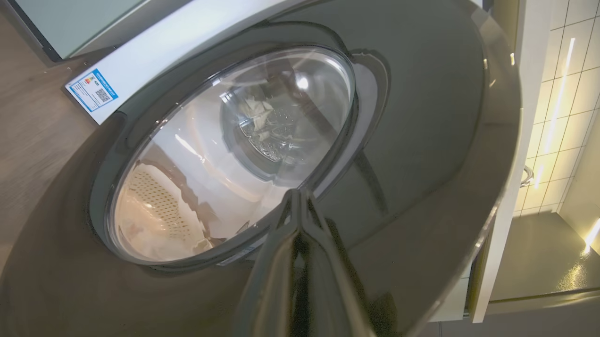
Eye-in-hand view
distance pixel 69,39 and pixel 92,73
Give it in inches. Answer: about 2.7 inches
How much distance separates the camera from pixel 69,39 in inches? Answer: about 16.2 inches
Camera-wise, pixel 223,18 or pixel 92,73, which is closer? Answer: pixel 223,18
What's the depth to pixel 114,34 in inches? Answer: about 15.8 inches
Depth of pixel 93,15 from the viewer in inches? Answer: about 15.1 inches
